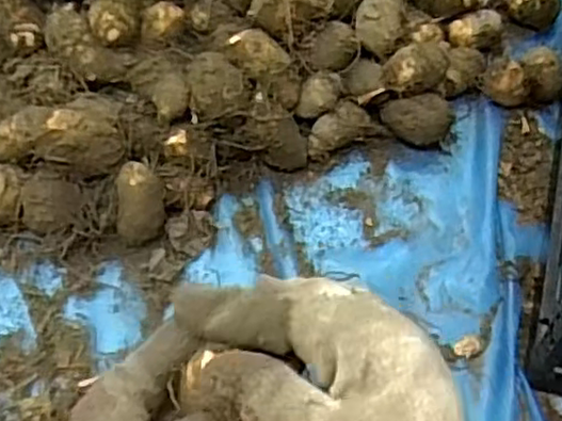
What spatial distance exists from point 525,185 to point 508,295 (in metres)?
0.094

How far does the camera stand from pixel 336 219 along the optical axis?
51.3 cm

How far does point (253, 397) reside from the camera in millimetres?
273

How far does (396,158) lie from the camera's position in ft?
1.748

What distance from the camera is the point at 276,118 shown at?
494mm

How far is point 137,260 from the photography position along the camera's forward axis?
19.32 inches

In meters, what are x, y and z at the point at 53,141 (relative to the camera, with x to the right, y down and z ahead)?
(-0.144, -0.044, 0.455)

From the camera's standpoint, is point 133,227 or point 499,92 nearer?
point 133,227

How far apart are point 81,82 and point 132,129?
0.055 m

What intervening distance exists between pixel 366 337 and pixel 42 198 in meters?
0.290

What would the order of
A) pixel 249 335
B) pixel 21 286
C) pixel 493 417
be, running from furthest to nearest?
pixel 21 286, pixel 493 417, pixel 249 335

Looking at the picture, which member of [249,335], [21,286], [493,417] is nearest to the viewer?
[249,335]

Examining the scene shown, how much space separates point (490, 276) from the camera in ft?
1.594

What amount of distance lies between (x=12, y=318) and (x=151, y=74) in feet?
0.623

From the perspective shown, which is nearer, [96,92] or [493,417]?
[493,417]

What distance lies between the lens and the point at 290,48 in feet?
1.623

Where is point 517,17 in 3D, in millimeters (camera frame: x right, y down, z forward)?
(196, -160, 570)

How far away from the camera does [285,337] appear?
28.1 centimetres

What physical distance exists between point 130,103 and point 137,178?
6.8 cm

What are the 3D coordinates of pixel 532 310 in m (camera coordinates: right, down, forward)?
(0.172, 0.069, 0.470)

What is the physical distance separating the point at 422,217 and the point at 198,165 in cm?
16.7

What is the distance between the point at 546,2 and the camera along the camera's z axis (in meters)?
0.557
